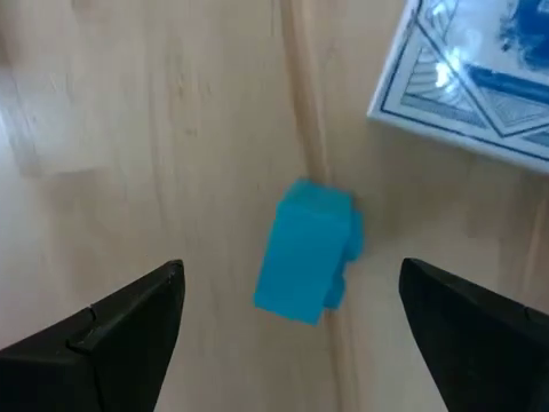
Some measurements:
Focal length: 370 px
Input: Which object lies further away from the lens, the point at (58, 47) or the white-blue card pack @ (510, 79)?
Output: the point at (58, 47)
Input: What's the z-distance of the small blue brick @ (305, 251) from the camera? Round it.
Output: 10 cm
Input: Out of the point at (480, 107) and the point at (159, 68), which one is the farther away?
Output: the point at (159, 68)
